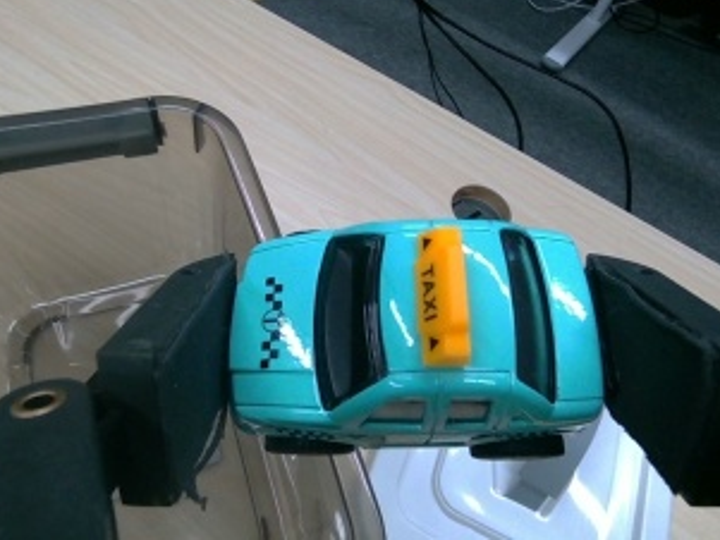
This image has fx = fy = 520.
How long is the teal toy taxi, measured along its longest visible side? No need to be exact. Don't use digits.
fifty-nine millimetres
